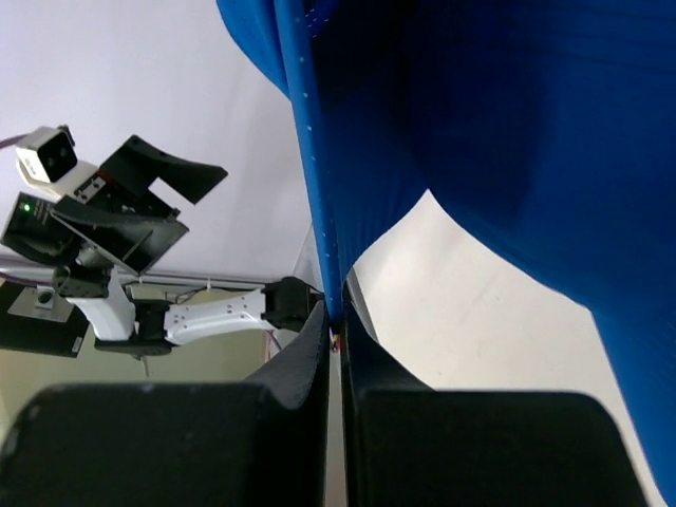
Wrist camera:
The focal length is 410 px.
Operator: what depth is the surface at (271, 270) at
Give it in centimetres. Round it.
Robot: ~111 cm
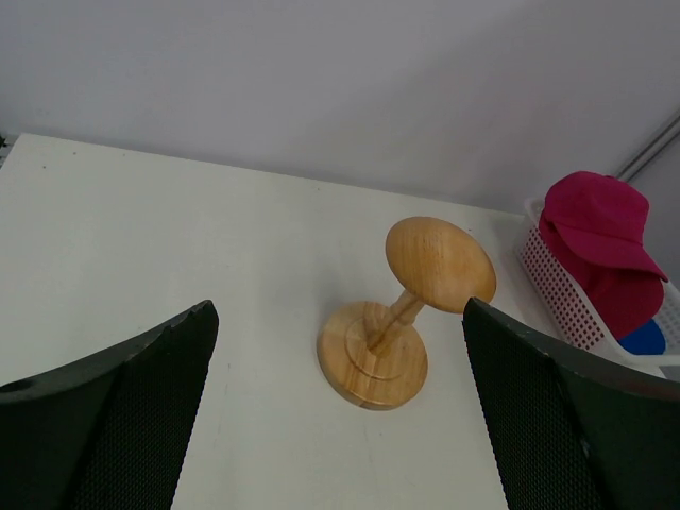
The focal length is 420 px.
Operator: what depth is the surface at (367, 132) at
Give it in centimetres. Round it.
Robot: ~73 cm
